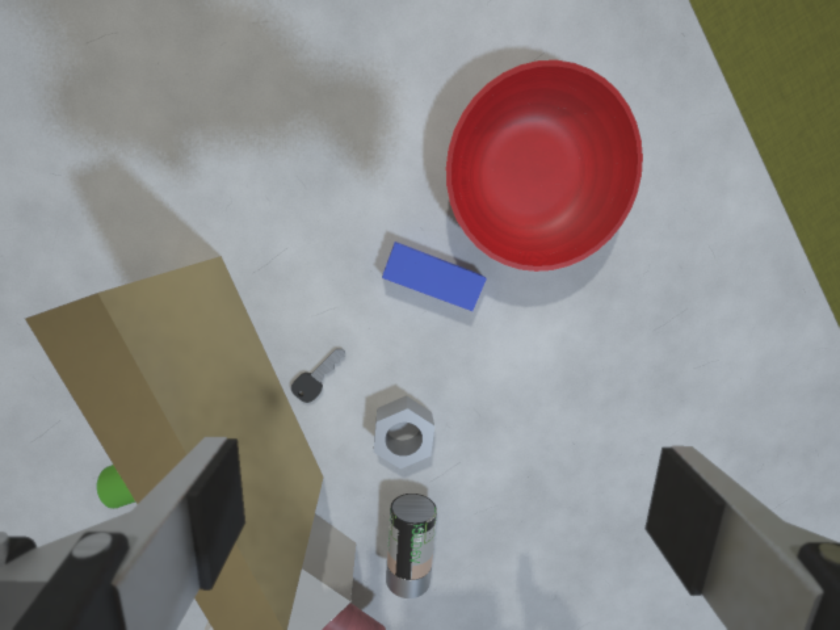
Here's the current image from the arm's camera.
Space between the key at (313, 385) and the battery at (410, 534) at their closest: 93 mm
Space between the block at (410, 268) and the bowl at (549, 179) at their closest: 18 mm
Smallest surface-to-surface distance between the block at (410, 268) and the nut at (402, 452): 73 mm
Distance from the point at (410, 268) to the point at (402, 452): 125 mm
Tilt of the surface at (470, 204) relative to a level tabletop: 48°
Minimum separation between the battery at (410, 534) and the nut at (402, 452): 33 mm
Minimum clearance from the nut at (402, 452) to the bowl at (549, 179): 110 mm
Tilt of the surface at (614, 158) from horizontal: 52°
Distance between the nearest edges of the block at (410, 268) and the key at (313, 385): 56 mm
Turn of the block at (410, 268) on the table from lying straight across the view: 21°
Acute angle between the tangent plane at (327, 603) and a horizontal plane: 0°
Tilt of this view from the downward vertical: 15°
